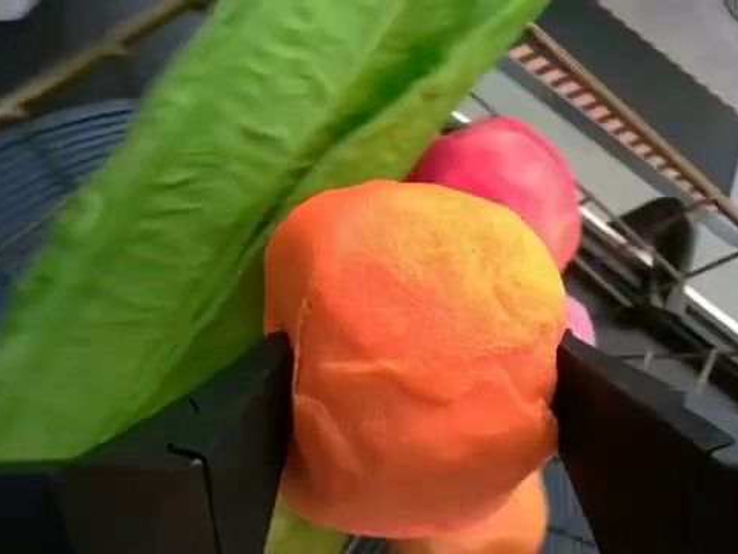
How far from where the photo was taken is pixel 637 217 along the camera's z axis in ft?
1.032

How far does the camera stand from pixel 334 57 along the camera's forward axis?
0.113 metres

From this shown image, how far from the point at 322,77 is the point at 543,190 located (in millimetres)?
82

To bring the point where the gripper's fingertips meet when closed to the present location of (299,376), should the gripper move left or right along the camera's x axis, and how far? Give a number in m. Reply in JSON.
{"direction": "left", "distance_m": 0.025}

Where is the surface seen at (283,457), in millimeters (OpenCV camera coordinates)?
(-16, 34, 94)

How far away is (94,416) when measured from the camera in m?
0.117

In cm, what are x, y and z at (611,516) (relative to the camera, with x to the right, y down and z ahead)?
(3.9, 3.8, 7.9)

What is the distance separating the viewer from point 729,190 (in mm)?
1623

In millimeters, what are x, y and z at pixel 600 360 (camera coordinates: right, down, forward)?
(41, 15, 86)

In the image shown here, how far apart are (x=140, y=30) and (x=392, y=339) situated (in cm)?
26.3

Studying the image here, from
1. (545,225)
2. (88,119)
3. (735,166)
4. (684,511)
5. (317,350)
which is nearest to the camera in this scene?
(684,511)

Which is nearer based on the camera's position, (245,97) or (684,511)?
(684,511)

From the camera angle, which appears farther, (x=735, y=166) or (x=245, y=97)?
(x=735, y=166)

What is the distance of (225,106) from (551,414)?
93 millimetres

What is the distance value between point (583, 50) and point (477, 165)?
178.0 centimetres

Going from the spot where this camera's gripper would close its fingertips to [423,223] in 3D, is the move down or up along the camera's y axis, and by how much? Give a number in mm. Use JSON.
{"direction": "up", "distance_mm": 27}

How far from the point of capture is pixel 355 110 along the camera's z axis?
11.9 centimetres

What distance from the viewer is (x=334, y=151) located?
0.120 metres

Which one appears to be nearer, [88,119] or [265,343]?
[265,343]

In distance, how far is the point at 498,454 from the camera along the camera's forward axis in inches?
3.35

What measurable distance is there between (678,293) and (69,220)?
12.04 inches

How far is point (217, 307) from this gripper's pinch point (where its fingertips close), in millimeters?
53

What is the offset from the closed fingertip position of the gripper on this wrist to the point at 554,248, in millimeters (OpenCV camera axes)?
(47, -27, 52)

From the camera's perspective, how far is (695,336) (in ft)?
0.988

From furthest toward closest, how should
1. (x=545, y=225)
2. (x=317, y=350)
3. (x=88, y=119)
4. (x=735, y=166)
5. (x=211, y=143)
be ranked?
(x=735, y=166)
(x=88, y=119)
(x=545, y=225)
(x=211, y=143)
(x=317, y=350)

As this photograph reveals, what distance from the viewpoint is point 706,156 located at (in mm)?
1644

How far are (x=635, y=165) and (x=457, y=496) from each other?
1.682 meters
